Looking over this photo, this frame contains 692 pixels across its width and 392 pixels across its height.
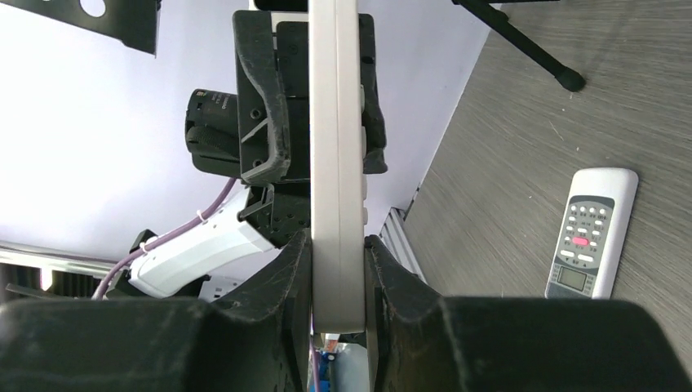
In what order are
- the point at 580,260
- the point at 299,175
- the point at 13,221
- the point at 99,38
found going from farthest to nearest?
the point at 13,221, the point at 99,38, the point at 580,260, the point at 299,175

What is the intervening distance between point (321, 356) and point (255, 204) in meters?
0.735

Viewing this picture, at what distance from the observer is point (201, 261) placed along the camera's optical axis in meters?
0.390

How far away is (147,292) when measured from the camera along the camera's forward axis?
16.29 inches

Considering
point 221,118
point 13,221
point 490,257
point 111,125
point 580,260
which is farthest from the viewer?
point 13,221

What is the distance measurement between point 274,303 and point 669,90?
0.365 meters

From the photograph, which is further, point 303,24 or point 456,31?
point 456,31

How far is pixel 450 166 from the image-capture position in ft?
1.961

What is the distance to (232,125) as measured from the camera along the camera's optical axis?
28.6 cm

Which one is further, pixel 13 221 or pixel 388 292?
pixel 13 221

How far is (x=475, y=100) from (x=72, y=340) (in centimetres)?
60.7

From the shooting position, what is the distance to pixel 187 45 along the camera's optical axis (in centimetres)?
61.1

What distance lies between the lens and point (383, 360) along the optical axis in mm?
81

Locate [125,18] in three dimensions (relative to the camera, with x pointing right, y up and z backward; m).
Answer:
(-0.218, 0.175, -0.342)

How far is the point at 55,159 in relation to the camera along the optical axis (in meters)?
0.687

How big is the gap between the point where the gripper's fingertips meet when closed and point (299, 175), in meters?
0.077

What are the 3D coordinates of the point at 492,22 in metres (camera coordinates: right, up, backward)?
(0.147, 0.178, -0.356)

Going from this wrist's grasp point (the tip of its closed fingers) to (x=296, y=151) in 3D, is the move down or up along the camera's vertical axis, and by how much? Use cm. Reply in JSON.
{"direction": "up", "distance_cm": 4.5}

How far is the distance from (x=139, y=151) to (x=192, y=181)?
0.114m

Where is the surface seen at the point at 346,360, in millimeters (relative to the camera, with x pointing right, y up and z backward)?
(-4, -396, -852)

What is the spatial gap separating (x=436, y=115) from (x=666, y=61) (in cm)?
41.2

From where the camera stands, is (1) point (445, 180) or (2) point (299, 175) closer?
(2) point (299, 175)

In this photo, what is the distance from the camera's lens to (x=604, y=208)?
0.298m

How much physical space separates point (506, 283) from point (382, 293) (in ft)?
1.251

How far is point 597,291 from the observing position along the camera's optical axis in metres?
0.289

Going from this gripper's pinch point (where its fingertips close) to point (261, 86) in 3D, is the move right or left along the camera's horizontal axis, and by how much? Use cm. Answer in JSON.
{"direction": "left", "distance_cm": 3.9}

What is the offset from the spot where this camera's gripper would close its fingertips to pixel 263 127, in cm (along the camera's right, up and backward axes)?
(-4.4, 5.5, -4.4)
